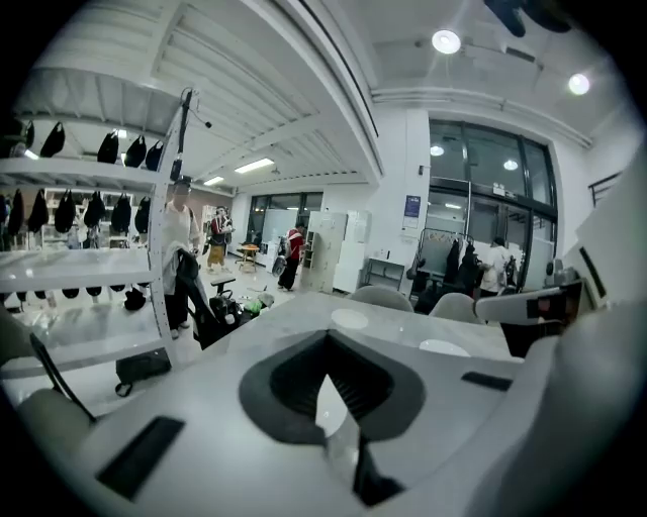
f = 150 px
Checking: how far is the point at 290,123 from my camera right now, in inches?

69.7 inches

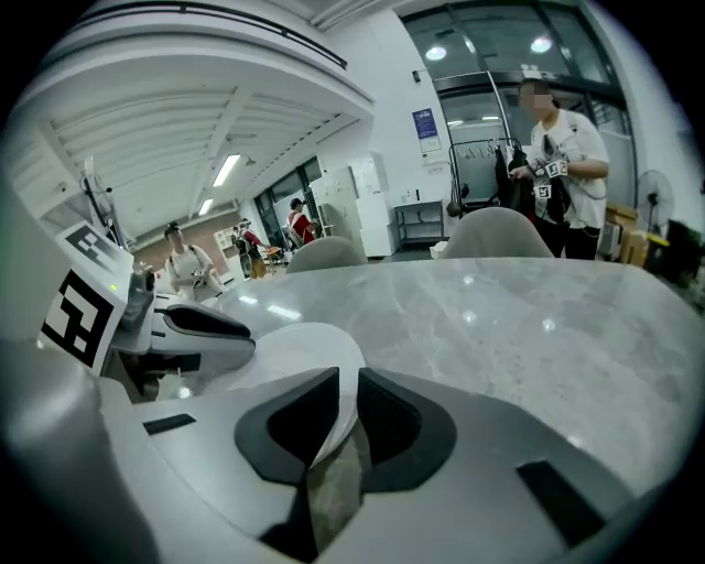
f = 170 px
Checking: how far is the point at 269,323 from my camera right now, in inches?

9.9 inches

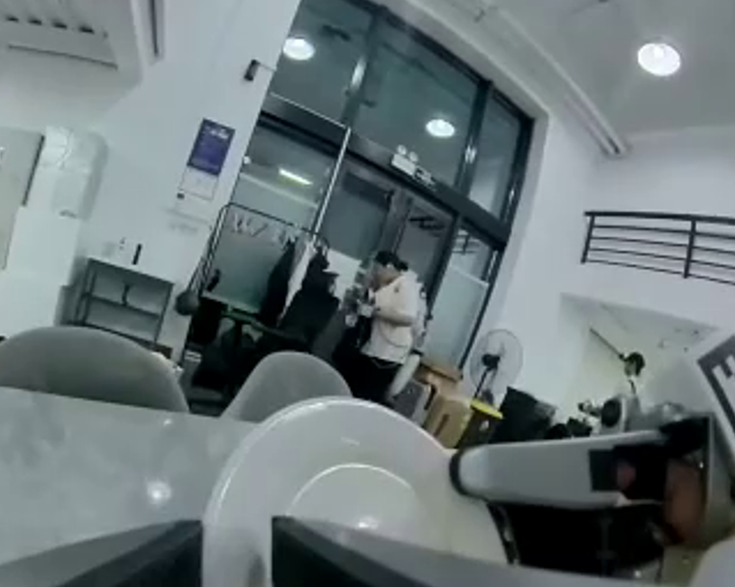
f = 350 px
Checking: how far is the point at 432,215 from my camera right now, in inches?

171.1 inches

